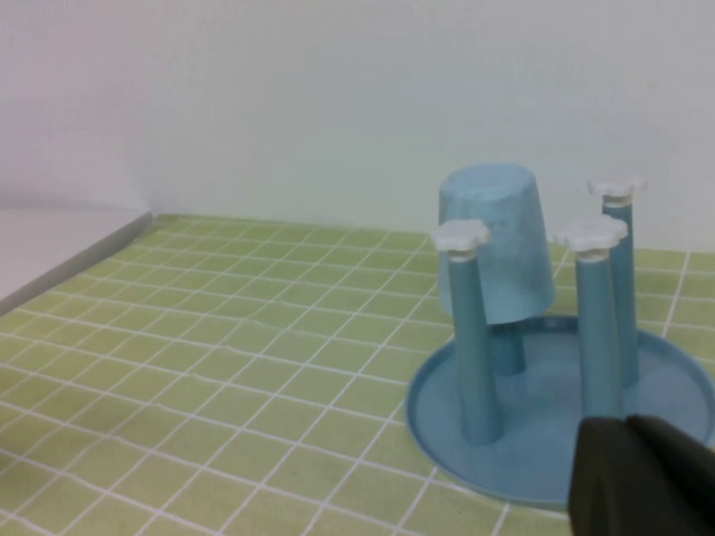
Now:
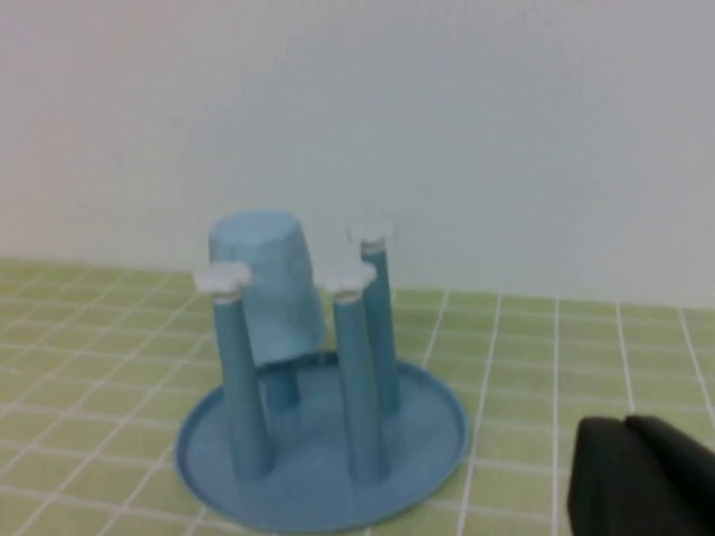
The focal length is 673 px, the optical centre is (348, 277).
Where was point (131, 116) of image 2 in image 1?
[353, 79]
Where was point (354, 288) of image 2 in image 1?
[604, 246]
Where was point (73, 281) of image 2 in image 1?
[301, 242]
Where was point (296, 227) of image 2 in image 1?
[532, 181]
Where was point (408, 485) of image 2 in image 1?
hidden
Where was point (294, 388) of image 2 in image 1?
[522, 352]
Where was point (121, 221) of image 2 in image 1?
[343, 183]
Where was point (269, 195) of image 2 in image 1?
[490, 151]
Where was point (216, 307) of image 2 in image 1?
[451, 266]
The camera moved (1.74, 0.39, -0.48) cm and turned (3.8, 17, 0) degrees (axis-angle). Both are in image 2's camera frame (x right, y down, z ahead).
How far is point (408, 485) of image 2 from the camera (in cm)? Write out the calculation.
In image 1: hidden, so can't triangulate
Depth ≈ 40.3 cm
